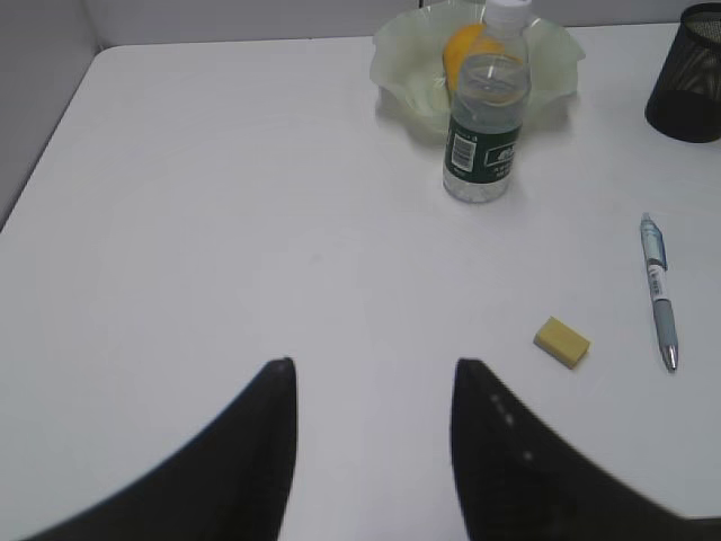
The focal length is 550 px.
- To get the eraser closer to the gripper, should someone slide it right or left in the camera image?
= left
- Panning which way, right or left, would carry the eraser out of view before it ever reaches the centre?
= left
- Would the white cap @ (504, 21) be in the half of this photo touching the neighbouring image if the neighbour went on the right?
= yes
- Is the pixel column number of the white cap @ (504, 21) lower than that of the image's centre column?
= no
